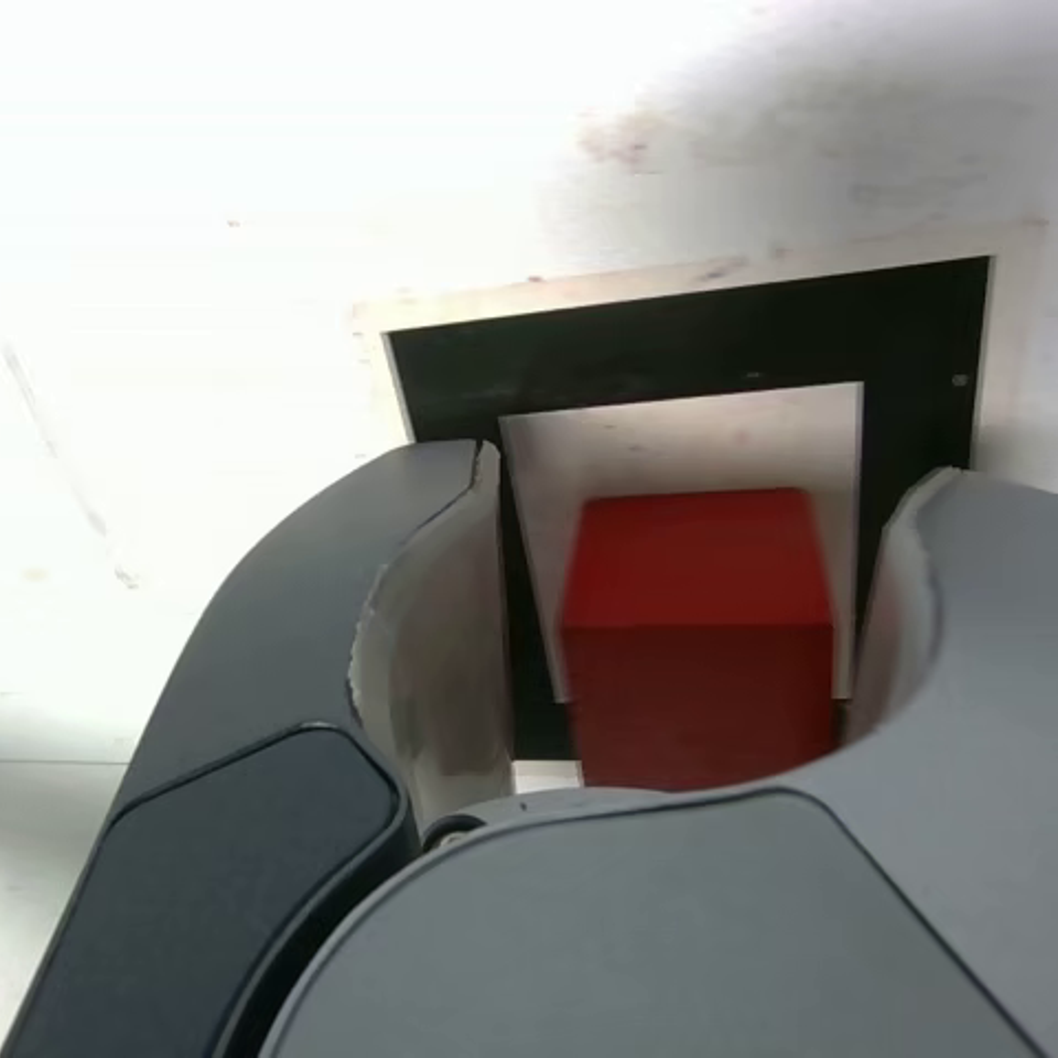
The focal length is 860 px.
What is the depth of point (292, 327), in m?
0.16
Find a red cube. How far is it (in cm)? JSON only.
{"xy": [697, 605], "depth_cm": 13.0}
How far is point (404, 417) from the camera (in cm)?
16.1
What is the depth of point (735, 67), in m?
0.12
